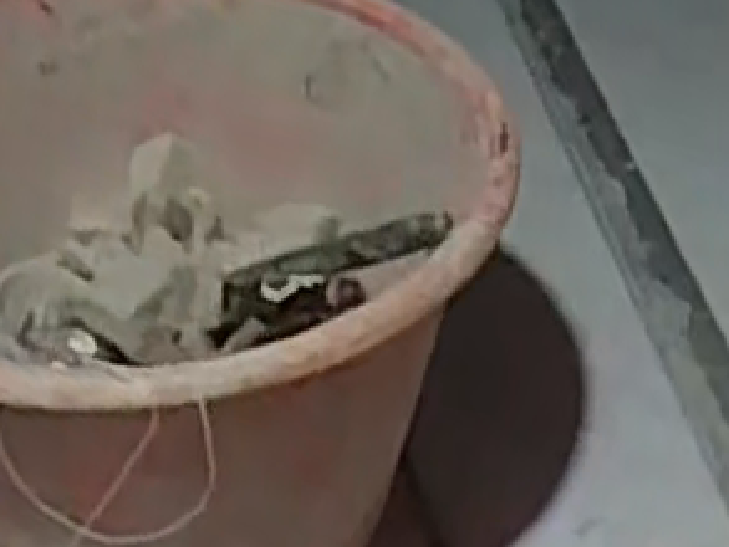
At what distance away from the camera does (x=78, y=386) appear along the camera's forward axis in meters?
0.515

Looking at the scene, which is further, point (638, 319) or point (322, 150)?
point (638, 319)

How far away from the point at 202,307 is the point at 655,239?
307 mm

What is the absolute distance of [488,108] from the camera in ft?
2.203

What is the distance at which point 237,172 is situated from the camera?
78.6 centimetres

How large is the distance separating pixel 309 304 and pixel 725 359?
25.7 cm

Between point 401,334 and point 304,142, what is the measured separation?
9.80 inches

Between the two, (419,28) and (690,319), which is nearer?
(419,28)

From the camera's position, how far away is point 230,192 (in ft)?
2.587

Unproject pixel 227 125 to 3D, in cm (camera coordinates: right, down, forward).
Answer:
(-6.7, -7.2, 79.2)

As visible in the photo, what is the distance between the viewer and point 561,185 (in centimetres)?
98.8

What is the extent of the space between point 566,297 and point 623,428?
101mm

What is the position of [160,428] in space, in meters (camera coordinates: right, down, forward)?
(-0.070, 0.053, 0.548)

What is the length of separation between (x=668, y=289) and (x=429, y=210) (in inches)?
8.44

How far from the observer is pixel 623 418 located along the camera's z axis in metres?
0.805

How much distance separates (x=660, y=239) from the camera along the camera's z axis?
0.911m

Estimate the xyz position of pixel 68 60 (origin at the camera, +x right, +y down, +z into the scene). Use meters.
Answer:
(-0.142, -0.102, 0.773)

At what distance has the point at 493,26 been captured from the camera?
115.4cm

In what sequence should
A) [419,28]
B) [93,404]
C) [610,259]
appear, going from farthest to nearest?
[610,259] > [419,28] > [93,404]

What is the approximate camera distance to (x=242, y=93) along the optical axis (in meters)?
0.789

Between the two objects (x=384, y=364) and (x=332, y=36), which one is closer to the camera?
(x=384, y=364)

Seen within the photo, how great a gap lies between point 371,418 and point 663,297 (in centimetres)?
30.9

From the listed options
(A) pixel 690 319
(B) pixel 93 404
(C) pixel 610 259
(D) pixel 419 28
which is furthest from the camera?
(C) pixel 610 259
